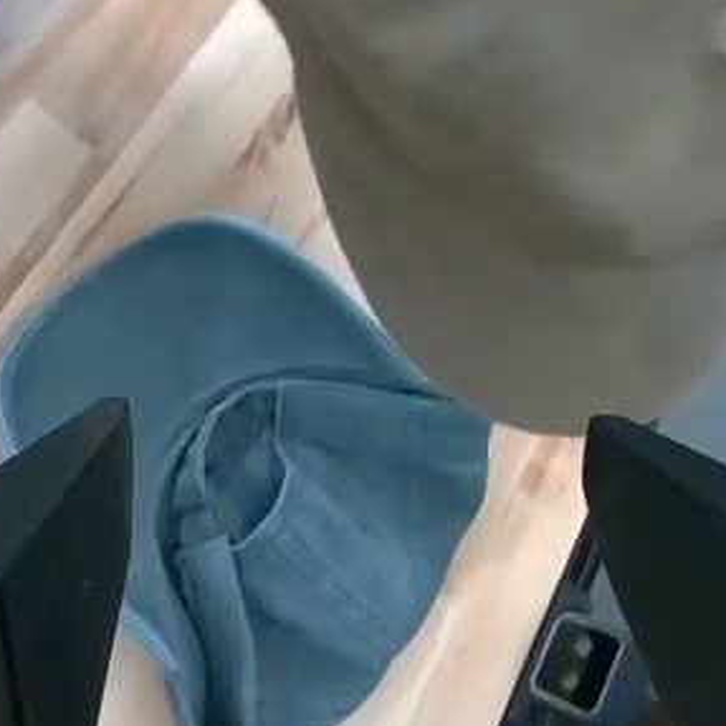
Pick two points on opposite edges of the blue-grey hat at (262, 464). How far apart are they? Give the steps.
Real size ≈ 22.1 cm
Edge pixels: (131, 245), (384, 668)
Size in pixels = √((384 − 131)² + (668 − 245)²) = 493 px
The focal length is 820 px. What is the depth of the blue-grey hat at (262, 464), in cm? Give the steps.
Depth = focal length × real size ÷ size in pixels = 820 × 22.1 ÷ 493 = 36.8 cm
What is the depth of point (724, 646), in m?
0.08
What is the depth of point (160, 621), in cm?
28.6
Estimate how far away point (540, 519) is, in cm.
44.4
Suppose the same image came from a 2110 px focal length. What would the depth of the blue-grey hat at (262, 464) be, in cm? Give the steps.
Depth = focal length × real size ÷ size in pixels = 2110 × 22.1 ÷ 493 = 94.6 cm
